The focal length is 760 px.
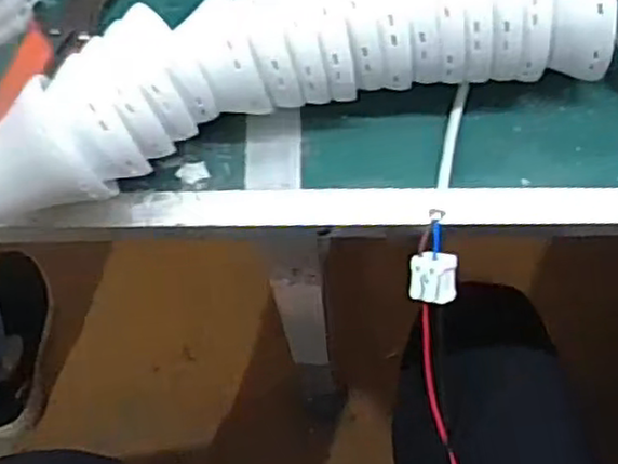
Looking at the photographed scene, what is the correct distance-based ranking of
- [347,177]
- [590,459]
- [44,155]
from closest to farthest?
[44,155] → [347,177] → [590,459]

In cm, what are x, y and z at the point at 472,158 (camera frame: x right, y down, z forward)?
(9.1, -4.0, 42.1)

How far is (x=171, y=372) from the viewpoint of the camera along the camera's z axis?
1.124 meters

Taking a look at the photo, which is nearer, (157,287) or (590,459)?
(590,459)

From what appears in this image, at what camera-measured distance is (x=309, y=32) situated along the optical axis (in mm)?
384

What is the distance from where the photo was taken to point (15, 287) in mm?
1141

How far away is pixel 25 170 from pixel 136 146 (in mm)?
52

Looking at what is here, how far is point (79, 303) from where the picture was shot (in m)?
1.142

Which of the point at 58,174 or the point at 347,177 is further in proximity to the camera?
the point at 347,177

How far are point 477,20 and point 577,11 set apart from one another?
0.185ft

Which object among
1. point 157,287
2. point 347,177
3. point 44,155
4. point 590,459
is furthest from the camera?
point 157,287

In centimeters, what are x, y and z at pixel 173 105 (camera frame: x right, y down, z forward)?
(-6.6, -6.1, 38.6)

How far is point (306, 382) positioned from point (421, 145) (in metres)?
0.724

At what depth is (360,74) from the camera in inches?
15.78

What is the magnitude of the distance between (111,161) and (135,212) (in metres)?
0.046

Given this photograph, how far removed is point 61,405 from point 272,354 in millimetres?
317

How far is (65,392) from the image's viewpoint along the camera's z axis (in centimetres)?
111.9

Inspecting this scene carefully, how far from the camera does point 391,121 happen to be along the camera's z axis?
43.8 cm

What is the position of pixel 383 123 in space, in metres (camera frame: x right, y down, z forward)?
(0.043, -0.061, 0.438)

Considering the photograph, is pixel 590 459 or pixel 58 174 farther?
pixel 590 459

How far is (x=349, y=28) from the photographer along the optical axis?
388mm

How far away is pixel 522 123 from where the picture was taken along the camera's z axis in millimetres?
437

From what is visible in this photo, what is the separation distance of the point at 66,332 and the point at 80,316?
32mm
